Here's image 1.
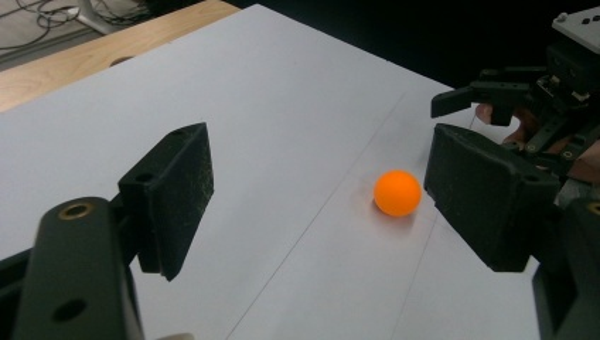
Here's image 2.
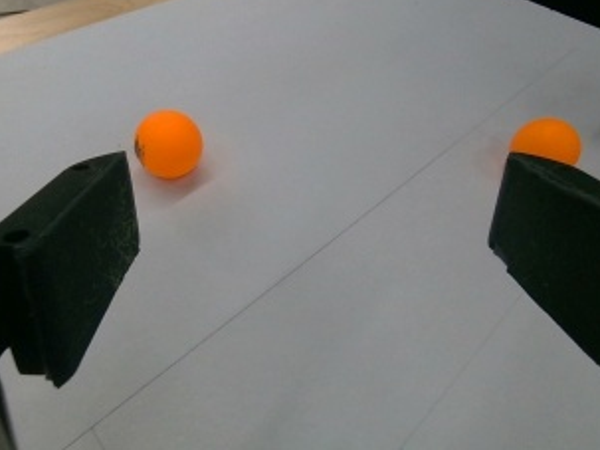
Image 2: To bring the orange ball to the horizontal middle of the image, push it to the right.
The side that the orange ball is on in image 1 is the right.
